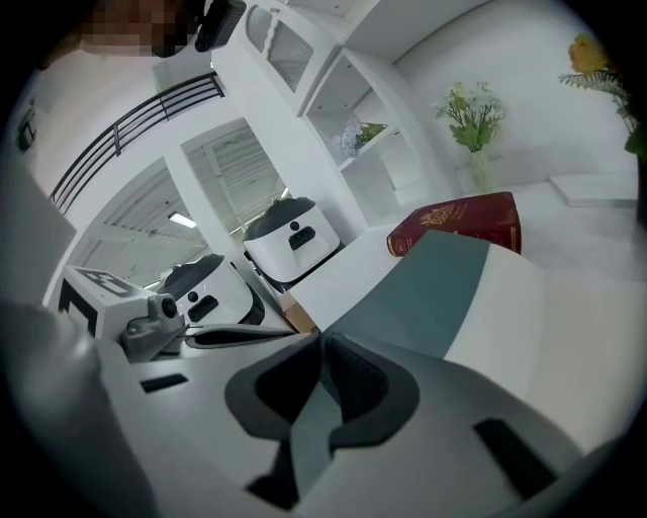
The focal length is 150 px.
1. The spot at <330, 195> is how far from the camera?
Close to 41.8 inches.
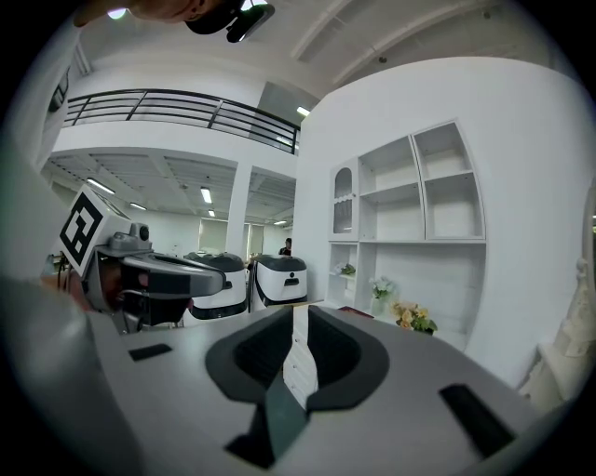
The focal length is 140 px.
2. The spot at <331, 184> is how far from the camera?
Close to 46.4 inches.
